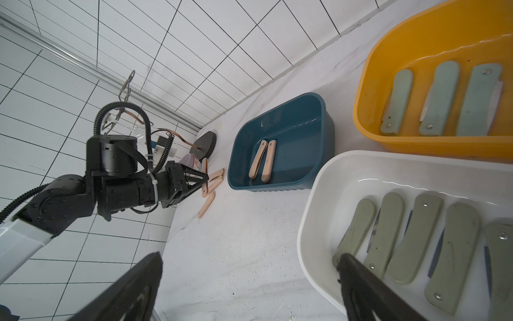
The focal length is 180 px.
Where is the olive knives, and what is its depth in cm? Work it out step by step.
Pixel: (416, 238)
Opposite edges: (397, 282), (433, 195)
Apparent size = sqrt((433 - 397)^2 + (282 - 195)^2) = 94 px
Physical size: about 9.9 cm
Distance from the camera = focal length * physical size / apparent size = 180 * 9.9 / 94 = 19.0 cm
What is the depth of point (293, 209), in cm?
34.2
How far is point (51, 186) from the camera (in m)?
0.27
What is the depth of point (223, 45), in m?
0.52
